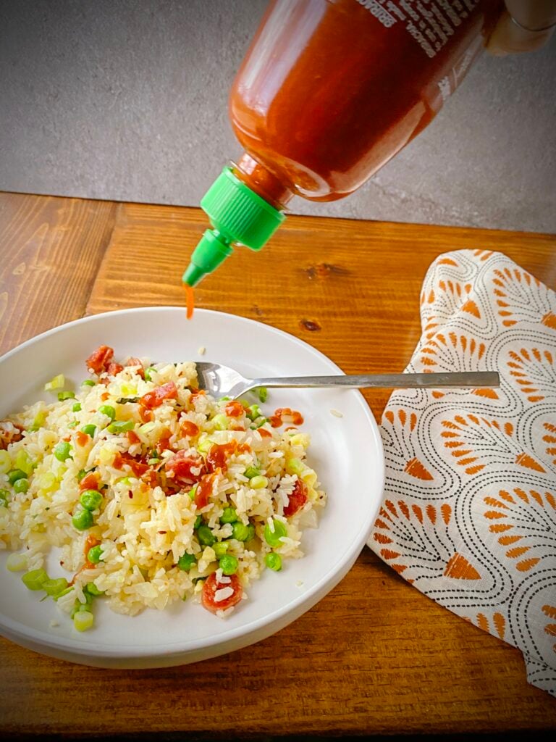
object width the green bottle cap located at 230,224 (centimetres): 3.2
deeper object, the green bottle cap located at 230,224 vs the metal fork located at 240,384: metal fork
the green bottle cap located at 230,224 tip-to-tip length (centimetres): 4.9
